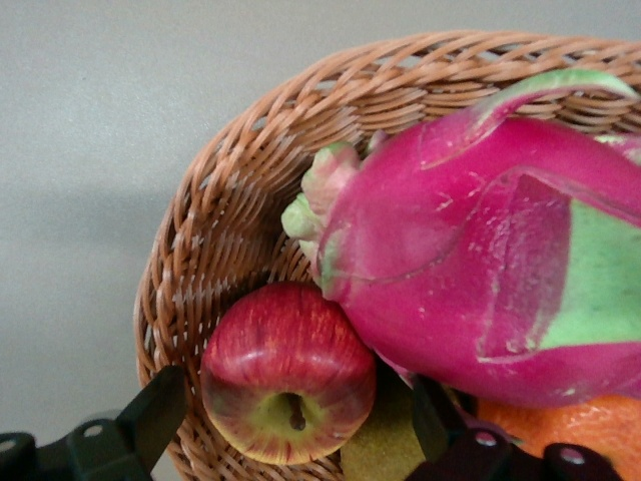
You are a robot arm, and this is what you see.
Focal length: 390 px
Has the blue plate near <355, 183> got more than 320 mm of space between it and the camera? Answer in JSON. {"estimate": null}
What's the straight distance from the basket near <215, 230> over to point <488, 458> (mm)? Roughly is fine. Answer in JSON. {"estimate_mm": 125}
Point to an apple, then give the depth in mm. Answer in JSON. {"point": [287, 372], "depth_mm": 141}
